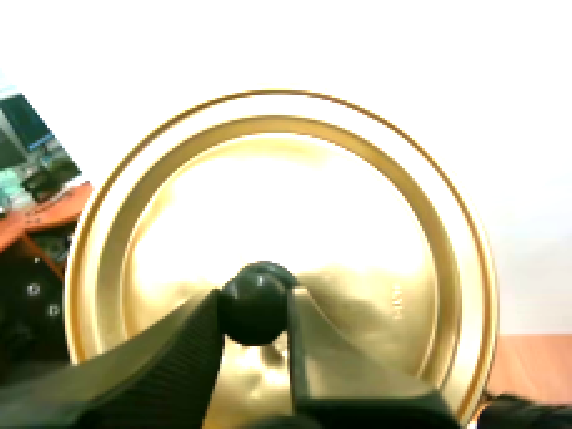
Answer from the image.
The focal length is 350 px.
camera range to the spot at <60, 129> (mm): 464
